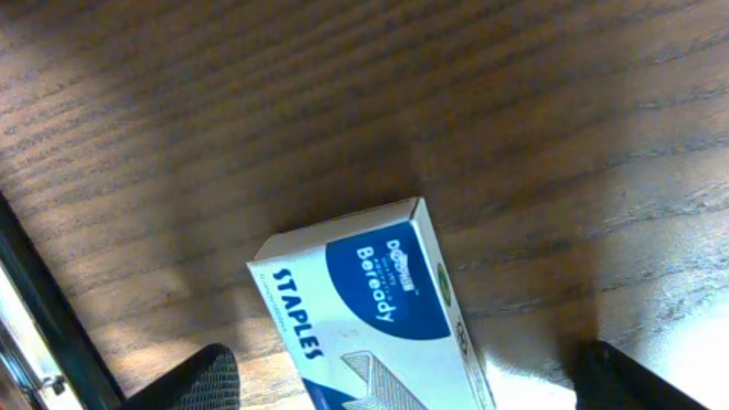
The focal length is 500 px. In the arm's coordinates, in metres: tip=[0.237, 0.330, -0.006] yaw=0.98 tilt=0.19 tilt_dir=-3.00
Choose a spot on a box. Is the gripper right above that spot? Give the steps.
Box: pixel (349, 273)
Going straight down, the gripper lands at: (402, 383)
Offset right in the image ≈ -0.006 m
Offset up in the image ≈ 0.027 m
Image right, in the arm's axes = (cos(yaw), sin(yaw)) = (cos(0.98), sin(0.98)) = (0.557, 0.830)
Image up, in the arm's axes = (-sin(yaw), cos(yaw)) = (-0.830, 0.557)
Move = offset right * image right + offset up * image up = -0.006 * (0.557, 0.830) + 0.027 * (-0.830, 0.557) = (-0.026, 0.010) m
Target = tip + move = (0.237, 0.330) + (-0.026, 0.010) = (0.211, 0.340) m
Length of the move = sqrt((-0.026)^2 + 0.010^2) = 0.028 m
Lined up (within 0.02 m)? 0.028 >= 0.02, so no
